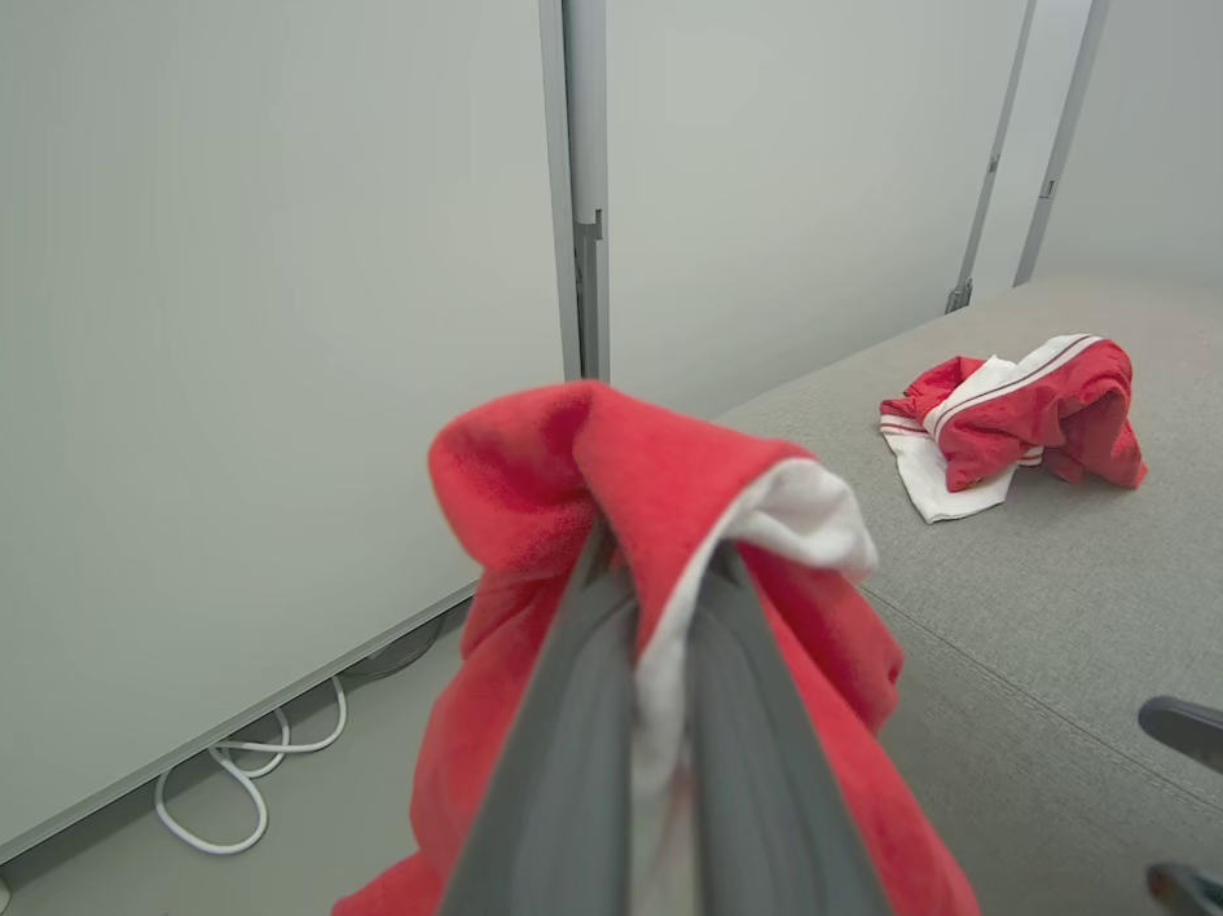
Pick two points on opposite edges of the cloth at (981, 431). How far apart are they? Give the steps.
Physical size ≈ 17.1 cm
Edges: (891, 448), (1129, 405)
Size in pixels = sqrt((1129 - 891)^2 + (448 - 405)^2) = 242 px
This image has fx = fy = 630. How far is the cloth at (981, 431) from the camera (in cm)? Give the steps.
Depth = focal length * physical size / size in pixels = 630 * 17.1 / 242 = 44.5 cm
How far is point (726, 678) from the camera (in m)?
0.068
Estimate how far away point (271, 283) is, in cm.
51.2
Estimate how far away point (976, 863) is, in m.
0.388
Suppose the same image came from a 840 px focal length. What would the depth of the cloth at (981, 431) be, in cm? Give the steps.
Depth = focal length * physical size / size in pixels = 840 * 17.1 / 242 = 59.4 cm
